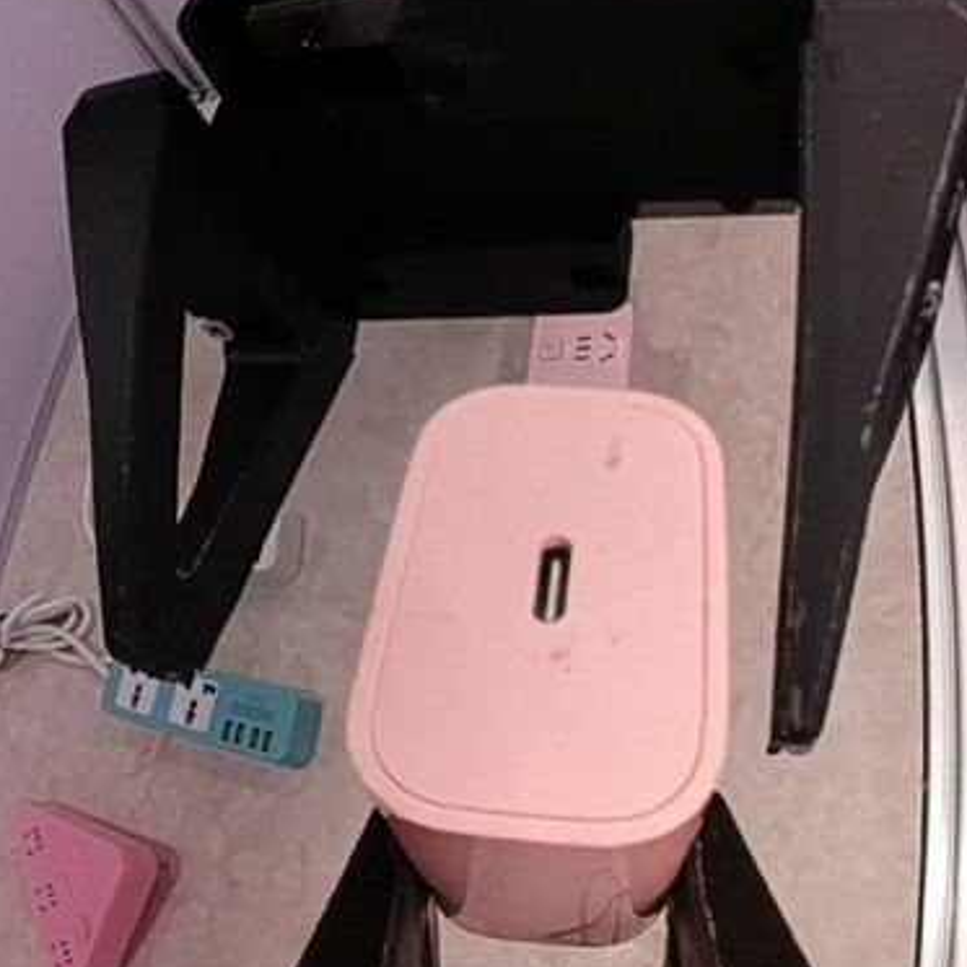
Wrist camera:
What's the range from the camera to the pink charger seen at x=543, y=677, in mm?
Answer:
63
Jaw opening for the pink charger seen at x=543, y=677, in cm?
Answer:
2.7
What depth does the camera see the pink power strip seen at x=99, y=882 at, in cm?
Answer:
47.9
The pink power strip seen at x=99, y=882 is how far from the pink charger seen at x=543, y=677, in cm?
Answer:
58.1
